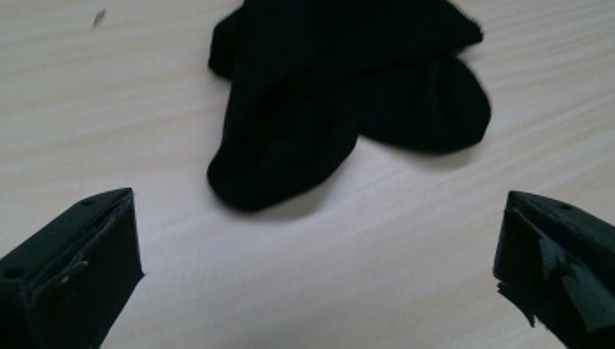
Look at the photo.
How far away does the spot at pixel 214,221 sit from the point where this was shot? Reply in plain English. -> 164 mm or so.
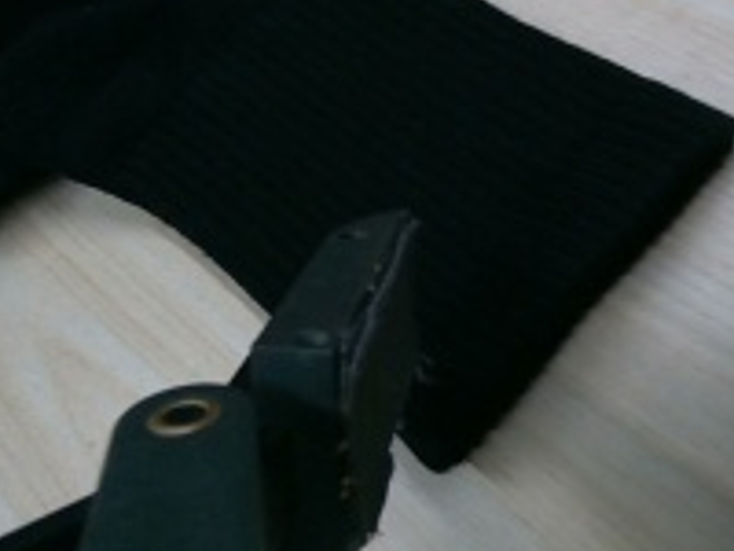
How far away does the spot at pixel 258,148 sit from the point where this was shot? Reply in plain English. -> 165 mm or so.
